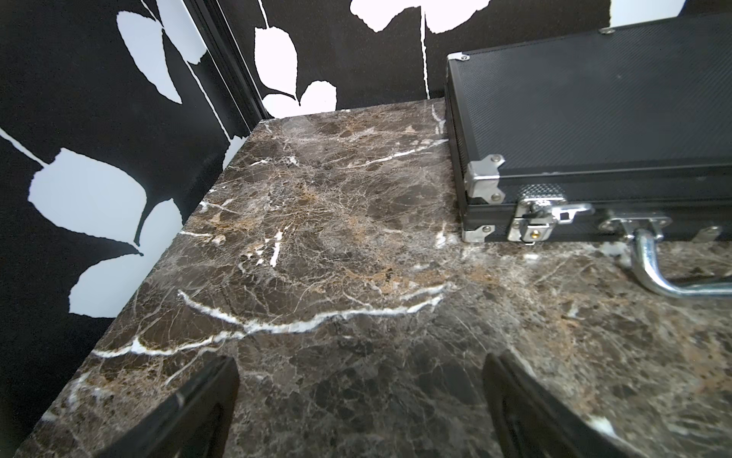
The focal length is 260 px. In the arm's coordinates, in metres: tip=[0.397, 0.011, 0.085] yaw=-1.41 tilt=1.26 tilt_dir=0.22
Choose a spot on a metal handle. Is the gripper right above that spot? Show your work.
Metal handle: at (644, 256)
Spot straight below the gripper: (383, 411)
Error right in the picture ≈ 0.164 m
Error up in the picture ≈ 0.064 m
Picture right, in the arm's axes = (cos(yaw), sin(yaw)) = (cos(-1.41), sin(-1.41)) = (0.160, -0.987)
Picture up, in the arm's axes = (-sin(yaw), cos(yaw)) = (0.987, 0.160)
Move = error right × picture right + error up × picture up = 0.164 × (0.160, -0.987) + 0.064 × (0.987, 0.160) = (0.089, -0.152) m
New position = tip + move = (0.397, 0.011) + (0.089, -0.152) = (0.486, -0.141) m
Distance to move = √(0.089² + (-0.152)²) = 0.176 m
Lined up (within 0.02 m)? 0.176 ≥ 0.02, so no
